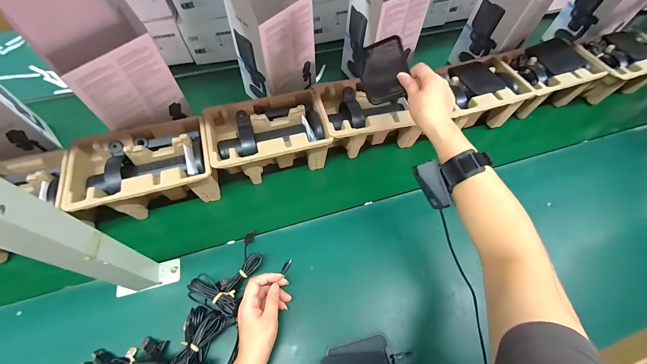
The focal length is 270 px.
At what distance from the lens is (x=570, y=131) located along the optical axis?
782mm

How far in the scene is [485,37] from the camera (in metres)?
0.687

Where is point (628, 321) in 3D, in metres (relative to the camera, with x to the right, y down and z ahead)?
(0.563, 0.257, 0.504)

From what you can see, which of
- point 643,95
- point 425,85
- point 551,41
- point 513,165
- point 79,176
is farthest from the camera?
point 643,95

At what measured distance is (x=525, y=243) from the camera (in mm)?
322

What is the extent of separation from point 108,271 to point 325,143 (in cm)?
37.8

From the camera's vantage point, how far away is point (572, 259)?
1.771 feet

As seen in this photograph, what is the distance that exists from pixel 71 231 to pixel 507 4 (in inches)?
34.84

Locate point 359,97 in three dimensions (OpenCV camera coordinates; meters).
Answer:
(0.077, -0.178, 0.577)

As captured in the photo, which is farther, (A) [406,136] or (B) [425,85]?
(A) [406,136]

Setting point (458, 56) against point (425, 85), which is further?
point (458, 56)

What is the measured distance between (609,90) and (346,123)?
70.2 cm

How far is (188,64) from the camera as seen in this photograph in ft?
2.417

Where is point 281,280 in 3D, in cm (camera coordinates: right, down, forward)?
(-6.7, 15.9, 43.9)

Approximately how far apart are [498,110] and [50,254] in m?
0.813

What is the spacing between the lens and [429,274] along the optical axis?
1.627 feet

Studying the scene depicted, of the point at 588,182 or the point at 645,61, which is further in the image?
the point at 645,61

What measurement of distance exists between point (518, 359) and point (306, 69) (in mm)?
636

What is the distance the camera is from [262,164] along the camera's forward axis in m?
0.583

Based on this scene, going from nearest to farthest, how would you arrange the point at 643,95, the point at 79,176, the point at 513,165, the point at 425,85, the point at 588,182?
the point at 425,85, the point at 79,176, the point at 588,182, the point at 513,165, the point at 643,95

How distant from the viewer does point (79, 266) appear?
32.1 centimetres

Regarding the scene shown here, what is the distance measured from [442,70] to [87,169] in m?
0.756

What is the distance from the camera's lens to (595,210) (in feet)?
1.658
